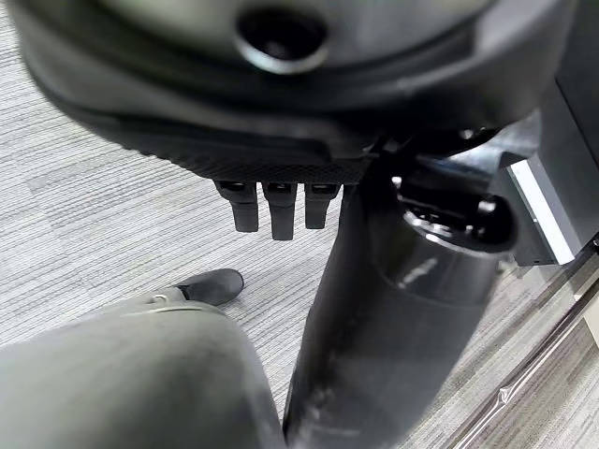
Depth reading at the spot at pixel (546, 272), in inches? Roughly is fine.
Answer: ~34 in
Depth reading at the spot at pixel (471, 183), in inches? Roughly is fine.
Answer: ~3 in
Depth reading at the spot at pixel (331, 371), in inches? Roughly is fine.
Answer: ~4 in
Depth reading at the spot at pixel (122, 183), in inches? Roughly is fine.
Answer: ~22 in
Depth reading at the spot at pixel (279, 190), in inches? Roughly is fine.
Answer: ~5 in
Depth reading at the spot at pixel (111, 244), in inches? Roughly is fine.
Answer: ~21 in
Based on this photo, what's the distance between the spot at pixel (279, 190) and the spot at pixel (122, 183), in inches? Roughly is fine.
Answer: ~22 in
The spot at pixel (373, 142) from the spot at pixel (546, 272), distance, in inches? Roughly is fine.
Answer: ~42 in
